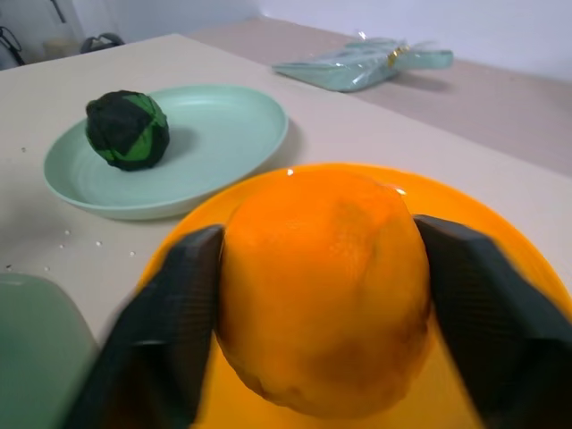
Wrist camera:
Which one is farther, camera-wise: the dark green-black ball at (128, 127) or the orange at (323, 331)? dark green-black ball
Compute the norm of the vector from the orange at (323, 331) to the dark green-black ball at (128, 127). Report lengths in cm. 24.2
Width of the dark green-black ball at (128, 127) please. Report lengths in cm. 5.9
